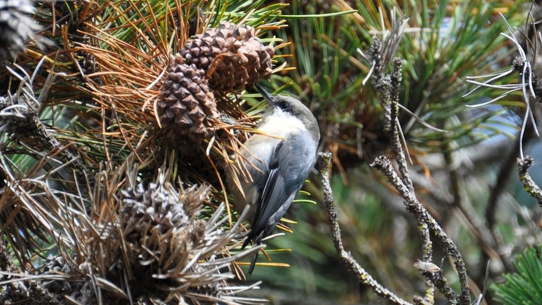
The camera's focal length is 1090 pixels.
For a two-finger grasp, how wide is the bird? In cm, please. 4.4 centimeters
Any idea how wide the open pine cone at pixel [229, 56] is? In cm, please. 4.3 centimeters
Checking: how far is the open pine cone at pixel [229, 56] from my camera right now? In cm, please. 50.6 centimeters
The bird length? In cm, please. 11.1 centimeters
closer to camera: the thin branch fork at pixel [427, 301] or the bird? the thin branch fork
